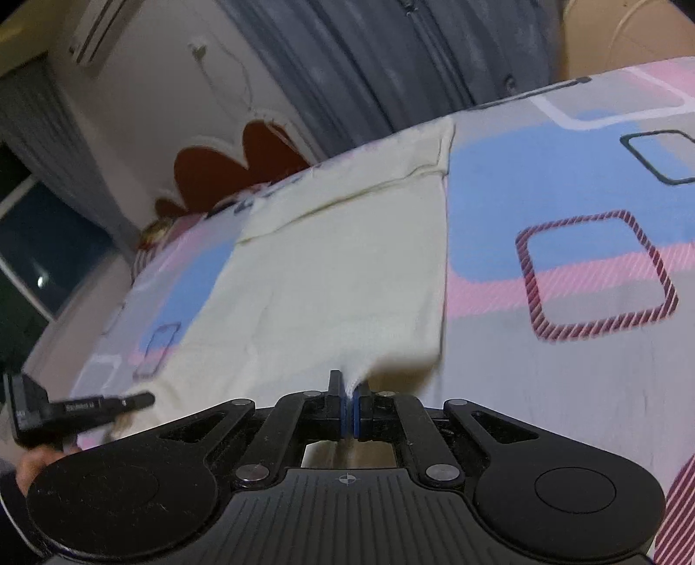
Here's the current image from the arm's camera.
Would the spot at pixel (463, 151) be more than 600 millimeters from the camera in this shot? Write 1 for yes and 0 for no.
0
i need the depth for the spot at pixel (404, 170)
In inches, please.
about 16.1 inches
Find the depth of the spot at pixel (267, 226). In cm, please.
about 53.1 centimeters
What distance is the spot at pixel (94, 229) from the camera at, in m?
about 1.680 meters
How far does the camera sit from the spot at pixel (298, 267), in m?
about 0.378 meters
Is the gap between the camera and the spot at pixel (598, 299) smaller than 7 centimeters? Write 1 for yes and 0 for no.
0
